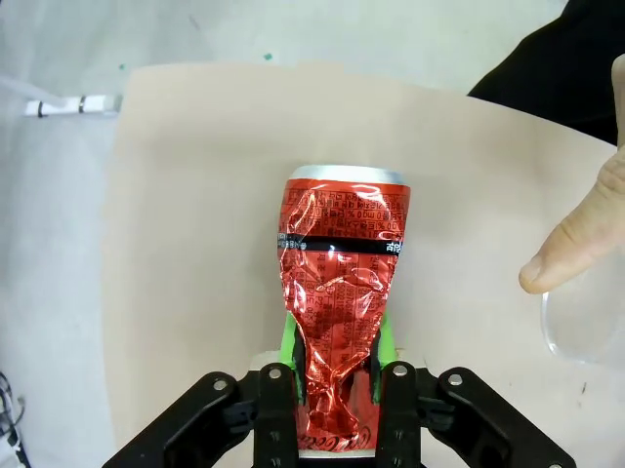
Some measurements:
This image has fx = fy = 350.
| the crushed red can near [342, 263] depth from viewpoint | 118 mm. |
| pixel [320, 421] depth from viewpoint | 116 mm. |
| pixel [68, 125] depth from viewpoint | 1000 mm. |
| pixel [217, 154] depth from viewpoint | 173 mm. |
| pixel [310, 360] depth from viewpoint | 119 mm. |
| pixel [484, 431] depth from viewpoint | 81 mm. |
